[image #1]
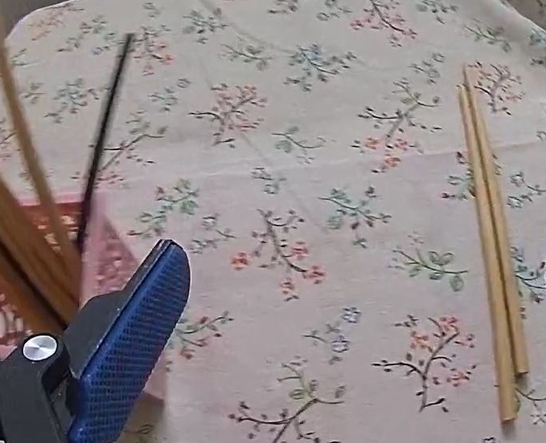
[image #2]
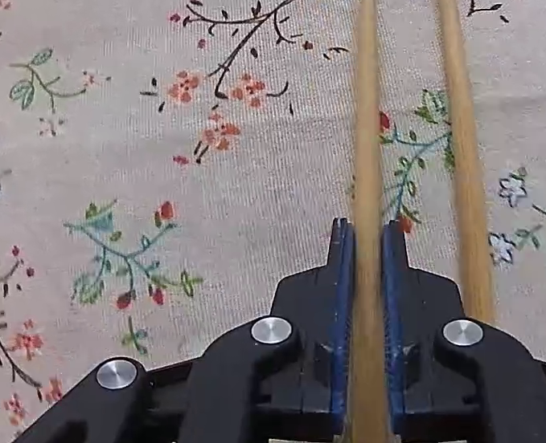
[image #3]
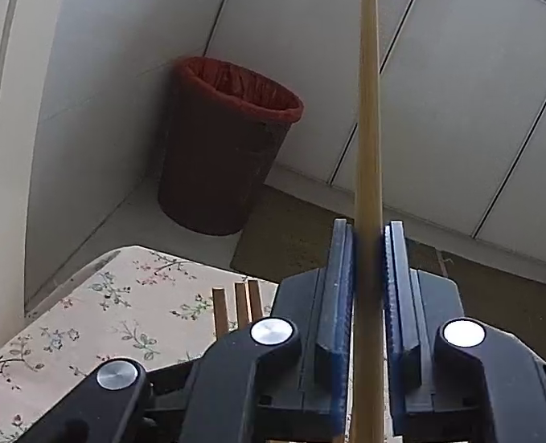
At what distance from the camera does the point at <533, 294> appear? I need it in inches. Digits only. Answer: 47.7
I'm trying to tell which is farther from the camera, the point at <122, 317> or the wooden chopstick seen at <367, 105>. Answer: point at <122, 317>
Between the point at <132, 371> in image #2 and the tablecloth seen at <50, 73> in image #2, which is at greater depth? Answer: tablecloth seen at <50, 73> in image #2
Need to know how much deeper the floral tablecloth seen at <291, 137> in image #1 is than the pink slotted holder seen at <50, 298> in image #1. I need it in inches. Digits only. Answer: 4.6
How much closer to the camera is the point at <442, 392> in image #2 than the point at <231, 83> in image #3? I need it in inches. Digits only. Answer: 38.9
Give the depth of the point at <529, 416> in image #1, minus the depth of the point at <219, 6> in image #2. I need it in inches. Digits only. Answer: 3.1
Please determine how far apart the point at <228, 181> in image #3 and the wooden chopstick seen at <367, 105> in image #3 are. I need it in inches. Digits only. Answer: 32.9
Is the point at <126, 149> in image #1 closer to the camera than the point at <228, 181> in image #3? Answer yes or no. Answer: Yes
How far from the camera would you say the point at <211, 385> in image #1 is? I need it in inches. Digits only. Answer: 10.4
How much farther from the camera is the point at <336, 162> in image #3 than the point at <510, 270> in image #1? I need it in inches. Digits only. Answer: 36.3
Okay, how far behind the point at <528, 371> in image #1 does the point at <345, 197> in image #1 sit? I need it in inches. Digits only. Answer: 2.7
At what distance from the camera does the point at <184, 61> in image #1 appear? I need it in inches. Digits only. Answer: 15.0
